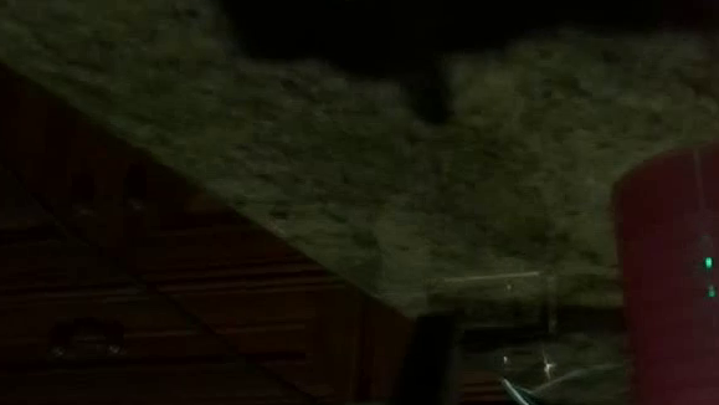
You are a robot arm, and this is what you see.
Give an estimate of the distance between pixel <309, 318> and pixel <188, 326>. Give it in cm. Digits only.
16.0
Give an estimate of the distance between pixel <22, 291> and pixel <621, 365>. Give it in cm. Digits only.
97.1
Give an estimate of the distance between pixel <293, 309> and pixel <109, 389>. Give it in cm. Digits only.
24.7
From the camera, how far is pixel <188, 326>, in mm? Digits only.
1117
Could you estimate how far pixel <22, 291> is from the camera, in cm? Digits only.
124.4
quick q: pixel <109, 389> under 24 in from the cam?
No
